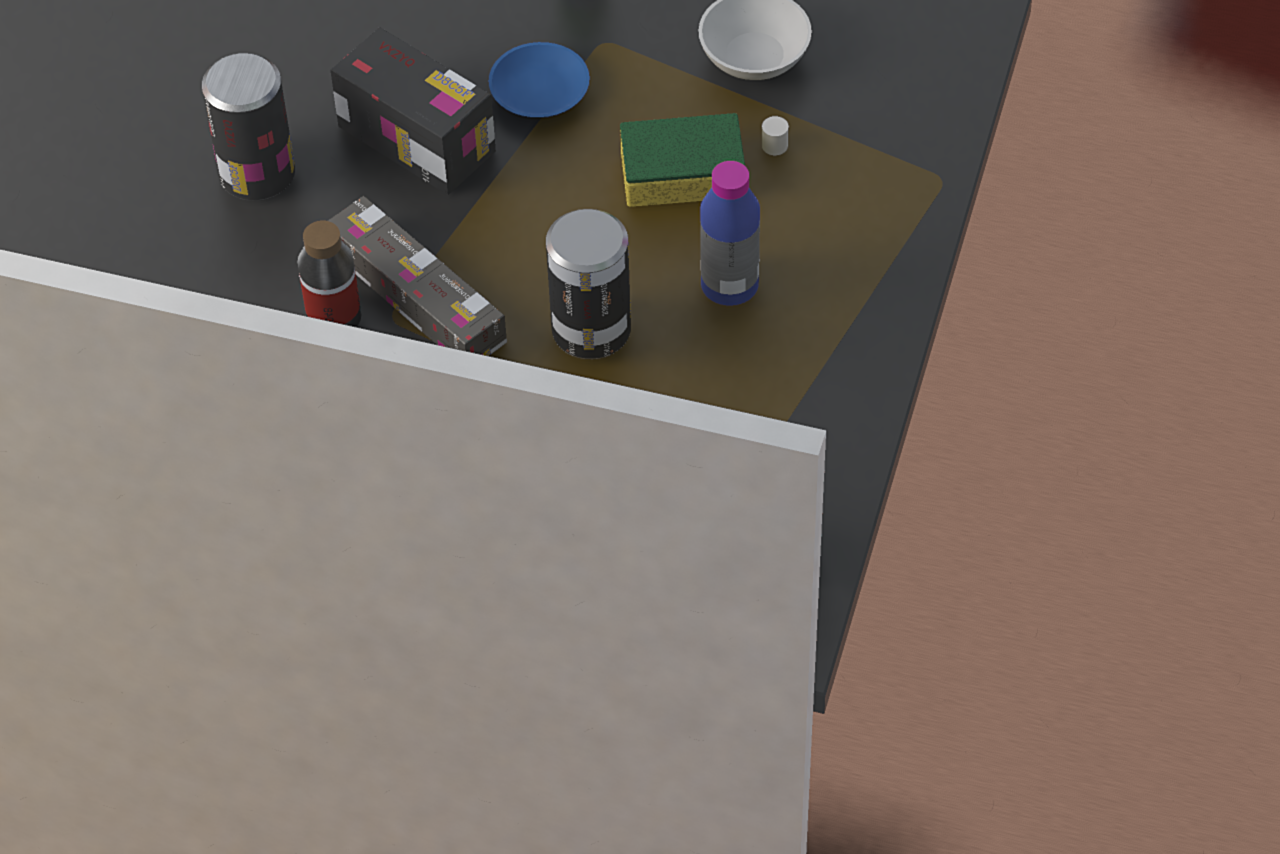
How far do you reckon the bowl located at 755,36 is from the bottle located at 730,236 in feet? Number only.

1

Depth of the sponge located at 676,156 from the viewer in feet? Number only.

9

Can you tell how far the bowl located at 755,36 is from the camera in feet? Number only.

9

What is the distance between the camera and the can located at 589,283 in feet? Number only.

8

Find the depth of the bottle located at 730,236. Measure in feet. Number only.

9

Between the surface at 230,511 and the surface at 523,289, which is nearer the lens?

surface at 230,511

